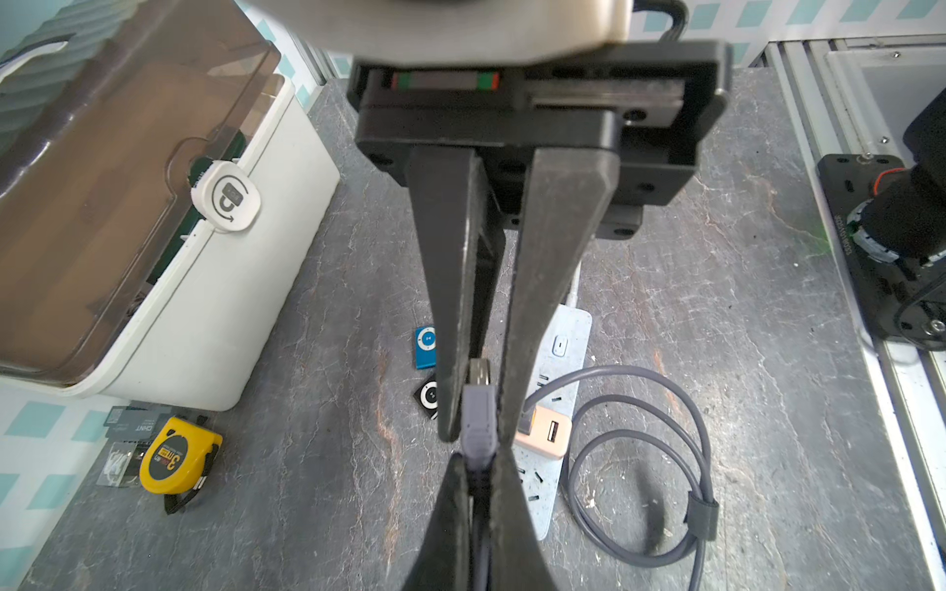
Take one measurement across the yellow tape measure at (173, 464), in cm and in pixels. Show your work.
Real size ≈ 6.1 cm
Edges: (146, 451), (204, 479)
Size in the image = √((204 − 146)² + (479 − 451)²) = 64 px
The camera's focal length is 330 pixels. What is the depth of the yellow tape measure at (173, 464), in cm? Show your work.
Depth = focal length × real size / size in the image = 330 × 6.1 / 64 = 31.5 cm
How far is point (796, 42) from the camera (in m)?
0.466
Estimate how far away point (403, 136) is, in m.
0.092
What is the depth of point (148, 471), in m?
0.298
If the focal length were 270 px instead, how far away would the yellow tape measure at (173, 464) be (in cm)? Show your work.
Depth = focal length × real size / size in the image = 270 × 6.1 / 64 = 25.7 cm
